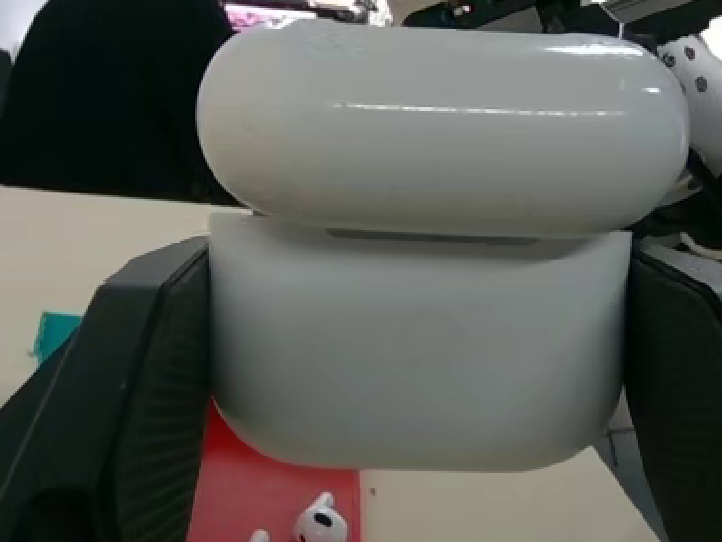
**Give the depth of the point at <422, 0> relative to the camera. A rough figure will do.**
17 centimeters

**Guess how far the point at <412, 328> is from the lens. A rough figure will do.**
9 centimeters

**From the point at <531, 249>, how far is the point at <142, 414>? A rough figure will do.**
5 centimeters

**How far from the camera would you say the point at <443, 353> is? A rough figure will do.**
9 centimeters

**What's the range from the camera to the point at <443, 355>? A rough figure will do.**
9 centimeters

**How far away from the viewer does the point at <142, 414> sit? A rough figure will do.**
7 centimeters

